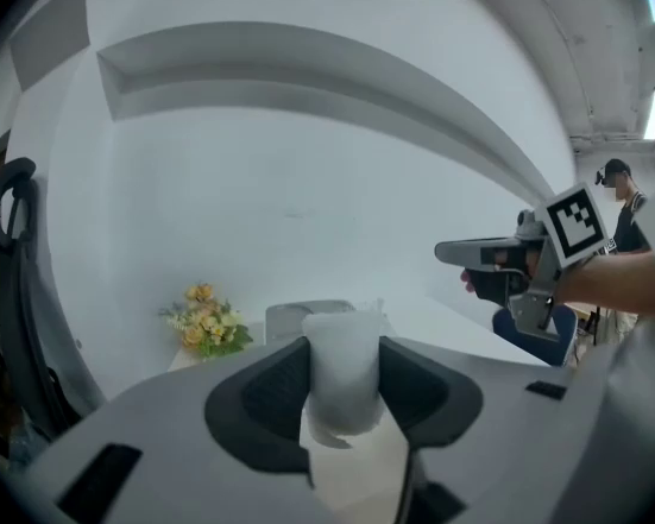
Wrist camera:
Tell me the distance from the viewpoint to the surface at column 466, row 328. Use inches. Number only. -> 18.2
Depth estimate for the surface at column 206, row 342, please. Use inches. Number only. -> 11.6
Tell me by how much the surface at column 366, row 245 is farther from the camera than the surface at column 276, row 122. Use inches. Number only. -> 6.5
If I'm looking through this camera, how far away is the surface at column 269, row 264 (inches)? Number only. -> 18.9
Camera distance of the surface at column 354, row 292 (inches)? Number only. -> 22.8
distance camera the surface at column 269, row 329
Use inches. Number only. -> 12.3
